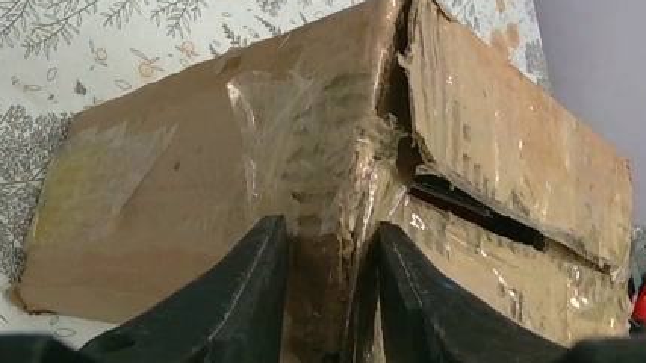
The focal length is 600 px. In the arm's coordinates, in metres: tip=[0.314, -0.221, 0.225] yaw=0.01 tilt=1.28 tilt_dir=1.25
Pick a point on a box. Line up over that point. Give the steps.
Box: at (371, 115)
Spot straight below the gripper: (29, 271)
Error right in the image ≈ -0.004 m
Error up in the image ≈ 0.026 m
Image right, in the arm's axes = (cos(yaw), sin(yaw)) = (cos(0.01), sin(0.01)) = (1.000, 0.010)
Image up, in the arm's axes = (-sin(yaw), cos(yaw)) = (-0.010, 1.000)
Move = error right × image right + error up × image up = -0.004 × (1.000, 0.010) + 0.026 × (-0.010, 1.000) = (-0.004, 0.026) m
Target = tip + move = (0.314, -0.221) + (-0.004, 0.026) = (0.310, -0.195) m
Length of the move = √((-0.004)² + 0.026²) = 0.026 m
Lined up already (within 0.02 m)? 0.026 ≥ 0.02, so no
